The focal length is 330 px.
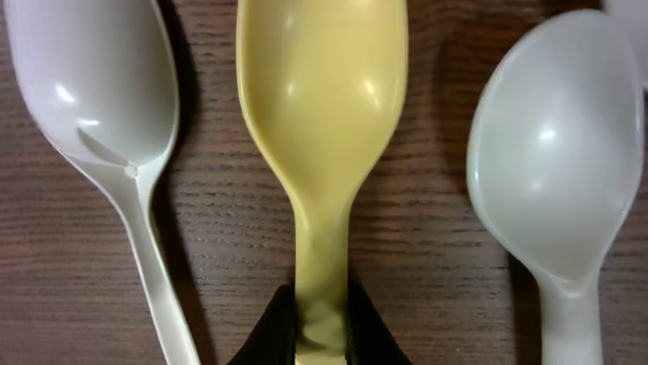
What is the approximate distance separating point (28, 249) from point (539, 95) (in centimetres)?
14.1

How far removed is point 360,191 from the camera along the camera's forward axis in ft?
0.268

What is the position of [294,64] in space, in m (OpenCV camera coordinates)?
(-0.005, -0.024, 0.067)

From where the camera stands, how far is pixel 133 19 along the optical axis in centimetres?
6.8

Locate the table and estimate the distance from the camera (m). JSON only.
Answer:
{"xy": [434, 252], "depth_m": 0.087}

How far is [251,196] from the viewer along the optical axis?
3.34 inches

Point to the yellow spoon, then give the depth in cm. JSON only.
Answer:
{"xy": [322, 112], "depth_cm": 6.9}

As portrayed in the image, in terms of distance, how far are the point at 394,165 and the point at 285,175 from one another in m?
0.026

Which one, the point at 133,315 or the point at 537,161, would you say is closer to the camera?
the point at 537,161

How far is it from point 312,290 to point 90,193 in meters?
0.065

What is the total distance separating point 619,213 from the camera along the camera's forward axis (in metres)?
0.070

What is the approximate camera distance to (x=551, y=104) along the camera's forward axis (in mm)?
64

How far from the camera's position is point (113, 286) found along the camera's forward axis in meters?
0.102

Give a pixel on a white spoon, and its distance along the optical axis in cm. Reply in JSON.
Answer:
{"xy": [91, 81], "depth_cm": 6.7}

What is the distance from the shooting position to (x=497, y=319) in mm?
94

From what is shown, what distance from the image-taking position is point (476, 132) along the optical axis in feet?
0.220

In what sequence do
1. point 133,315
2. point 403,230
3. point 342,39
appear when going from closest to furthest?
point 342,39
point 403,230
point 133,315

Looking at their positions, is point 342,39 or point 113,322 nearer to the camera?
point 342,39

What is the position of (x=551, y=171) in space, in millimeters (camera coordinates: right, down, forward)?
(48, -2, 67)
